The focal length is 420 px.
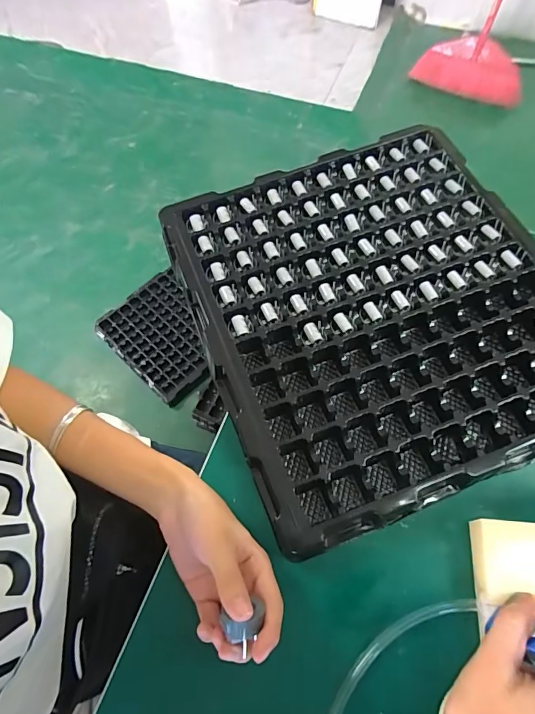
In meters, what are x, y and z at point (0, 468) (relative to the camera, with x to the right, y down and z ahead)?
(-0.178, 0.075, 0.276)

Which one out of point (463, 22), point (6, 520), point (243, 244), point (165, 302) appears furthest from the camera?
point (463, 22)

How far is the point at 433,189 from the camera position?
1.615ft

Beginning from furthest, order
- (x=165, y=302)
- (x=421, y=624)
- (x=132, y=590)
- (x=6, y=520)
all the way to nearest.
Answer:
(x=165, y=302)
(x=132, y=590)
(x=421, y=624)
(x=6, y=520)

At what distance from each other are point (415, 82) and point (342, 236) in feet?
6.27

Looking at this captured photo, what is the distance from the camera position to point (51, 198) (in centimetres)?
167.2

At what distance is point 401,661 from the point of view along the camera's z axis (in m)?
0.31

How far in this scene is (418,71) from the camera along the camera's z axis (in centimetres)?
185.9

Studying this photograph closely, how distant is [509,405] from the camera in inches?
14.61

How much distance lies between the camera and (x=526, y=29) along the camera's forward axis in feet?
6.43

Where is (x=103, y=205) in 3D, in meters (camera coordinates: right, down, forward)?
(-0.624, -0.570, 1.621)

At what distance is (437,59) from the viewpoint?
181.2 cm

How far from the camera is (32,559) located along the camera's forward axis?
0.887 feet

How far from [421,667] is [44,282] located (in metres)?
1.53

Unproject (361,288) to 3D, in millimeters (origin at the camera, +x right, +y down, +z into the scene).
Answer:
(98, -70, 440)

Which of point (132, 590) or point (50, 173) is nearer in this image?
point (132, 590)

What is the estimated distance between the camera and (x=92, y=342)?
4.266 ft

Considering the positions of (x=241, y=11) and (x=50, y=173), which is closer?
(x=50, y=173)

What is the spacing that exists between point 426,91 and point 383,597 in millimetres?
2175

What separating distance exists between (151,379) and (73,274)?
0.55 metres

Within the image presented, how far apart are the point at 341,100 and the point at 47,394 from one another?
1879mm

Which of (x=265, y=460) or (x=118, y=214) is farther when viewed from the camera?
(x=118, y=214)

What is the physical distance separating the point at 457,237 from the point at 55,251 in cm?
145.3
